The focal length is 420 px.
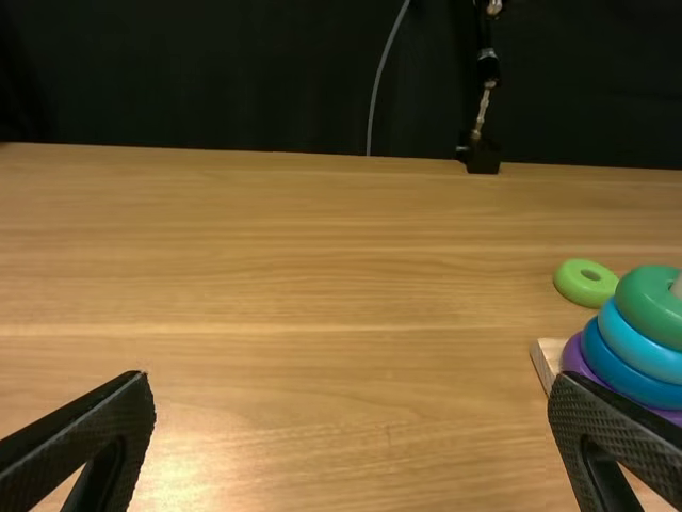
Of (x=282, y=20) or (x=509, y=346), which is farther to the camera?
(x=282, y=20)

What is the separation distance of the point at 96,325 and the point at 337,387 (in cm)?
18.2

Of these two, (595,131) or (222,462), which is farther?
(595,131)

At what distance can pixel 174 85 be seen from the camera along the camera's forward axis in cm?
60.4

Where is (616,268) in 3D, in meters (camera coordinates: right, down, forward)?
(0.275, 0.015, 0.417)

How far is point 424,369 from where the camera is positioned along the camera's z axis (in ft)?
0.956

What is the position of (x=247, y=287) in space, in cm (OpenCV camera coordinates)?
(-8.1, 2.8, 34.9)

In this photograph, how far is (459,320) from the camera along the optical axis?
1.104 feet

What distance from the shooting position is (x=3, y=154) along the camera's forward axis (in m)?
0.526

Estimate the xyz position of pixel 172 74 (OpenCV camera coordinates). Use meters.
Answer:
(-0.248, -0.258, 0.595)

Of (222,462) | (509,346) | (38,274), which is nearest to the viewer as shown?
(222,462)

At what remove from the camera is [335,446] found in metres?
0.239

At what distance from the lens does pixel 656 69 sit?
2.208 ft

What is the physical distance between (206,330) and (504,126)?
0.616 m

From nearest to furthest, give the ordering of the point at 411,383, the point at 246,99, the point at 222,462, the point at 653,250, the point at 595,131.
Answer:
the point at 222,462
the point at 411,383
the point at 653,250
the point at 246,99
the point at 595,131

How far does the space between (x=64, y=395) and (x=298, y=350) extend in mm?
147

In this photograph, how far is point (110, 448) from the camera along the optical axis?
6.7cm

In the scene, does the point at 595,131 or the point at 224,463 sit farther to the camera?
the point at 595,131

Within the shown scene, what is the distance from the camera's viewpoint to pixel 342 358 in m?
0.294

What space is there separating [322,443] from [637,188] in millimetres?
599

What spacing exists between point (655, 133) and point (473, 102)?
35.7 centimetres

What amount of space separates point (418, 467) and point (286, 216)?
0.957 ft

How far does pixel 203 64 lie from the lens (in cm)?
59.3
